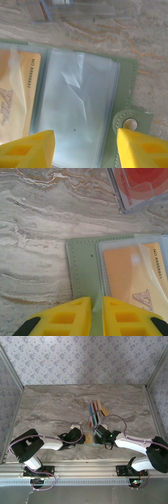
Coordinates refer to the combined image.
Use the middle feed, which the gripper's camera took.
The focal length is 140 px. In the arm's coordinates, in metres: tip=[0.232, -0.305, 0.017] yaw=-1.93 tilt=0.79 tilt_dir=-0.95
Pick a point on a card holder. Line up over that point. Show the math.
Card holder: pixel (83, 262)
Going straight down, the gripper lands at: (94, 303)
Error right in the picture ≈ -0.007 m
Error up in the picture ≈ 0.028 m
Picture right, in the arm's axes = (cos(yaw), sin(yaw)) = (cos(-1.93), sin(-1.93)) = (-0.352, -0.936)
Picture up, in the arm's axes = (-sin(yaw), cos(yaw)) = (0.936, -0.352)
Move = error right × picture right + error up × picture up = -0.007 × (-0.352, -0.936) + 0.028 × (0.936, -0.352) = (0.029, -0.003) m
Target = tip + move = (0.232, -0.305) + (0.029, -0.003) = (0.261, -0.308) m
Distance to move = √(0.029² + (-0.003)²) = 0.029 m
Lined up already (within 0.02 m)? 0.029 ≥ 0.02, so no
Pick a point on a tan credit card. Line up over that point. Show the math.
Tan credit card: pixel (130, 273)
Going straight down, the gripper lands at: (94, 303)
Error right in the picture ≈ 0.027 m
Error up in the picture ≈ 0.021 m
Picture right, in the arm's axes = (cos(yaw), sin(yaw)) = (cos(-1.93), sin(-1.93)) = (-0.352, -0.936)
Picture up, in the arm's axes = (-sin(yaw), cos(yaw)) = (0.936, -0.352)
Move = error right × picture right + error up × picture up = 0.027 × (-0.352, -0.936) + 0.021 × (0.936, -0.352) = (0.010, -0.033) m
Target = tip + move = (0.232, -0.305) + (0.010, -0.033) = (0.242, -0.338) m
Distance to move = √(0.010² + (-0.033)²) = 0.034 m
Lined up already (within 0.02 m)? 0.034 ≥ 0.02, so no
